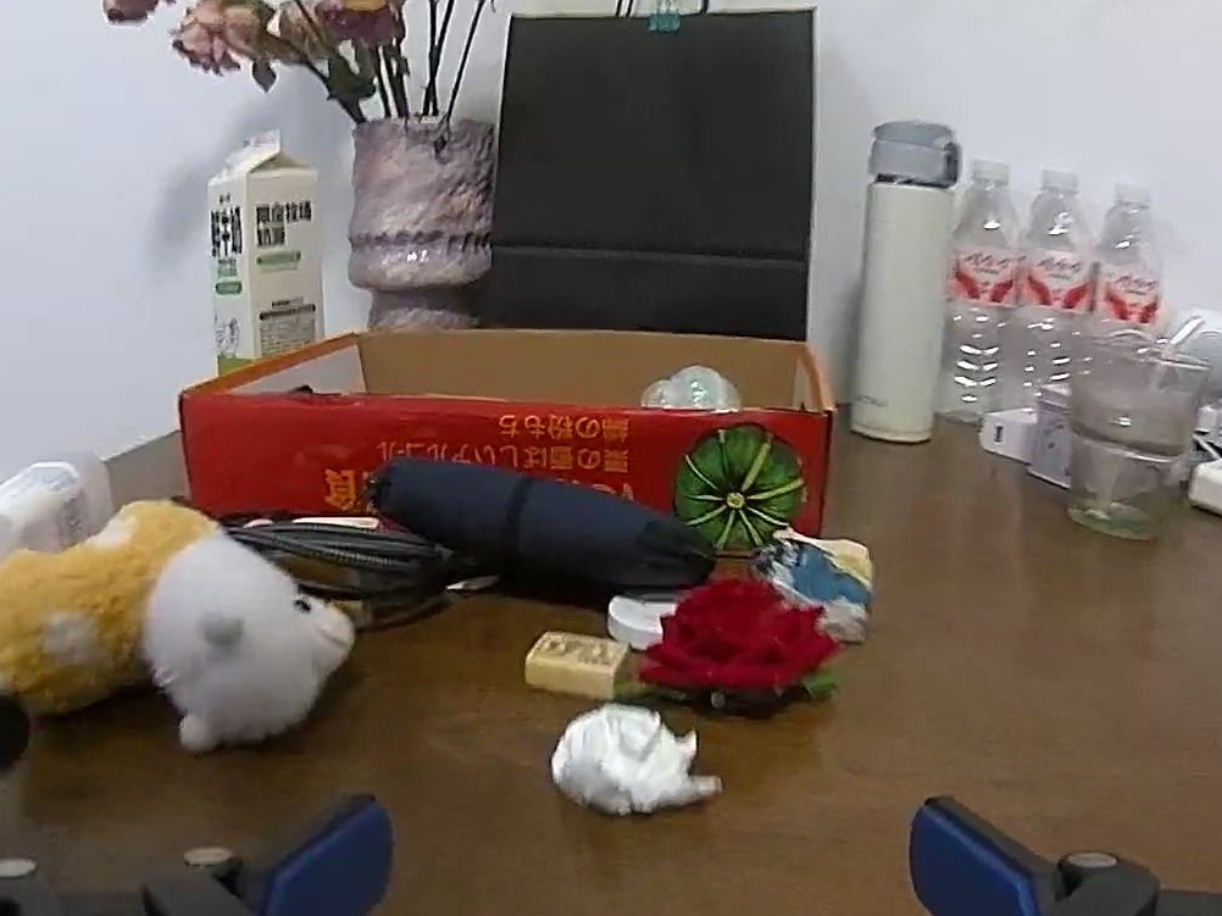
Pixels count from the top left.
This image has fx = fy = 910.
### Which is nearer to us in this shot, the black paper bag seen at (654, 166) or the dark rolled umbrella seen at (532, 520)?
dark rolled umbrella

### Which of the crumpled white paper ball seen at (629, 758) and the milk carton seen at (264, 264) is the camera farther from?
milk carton

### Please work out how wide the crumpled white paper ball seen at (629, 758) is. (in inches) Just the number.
1.6

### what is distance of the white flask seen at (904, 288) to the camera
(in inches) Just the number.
23.6

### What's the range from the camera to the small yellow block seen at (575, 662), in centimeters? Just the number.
29.8

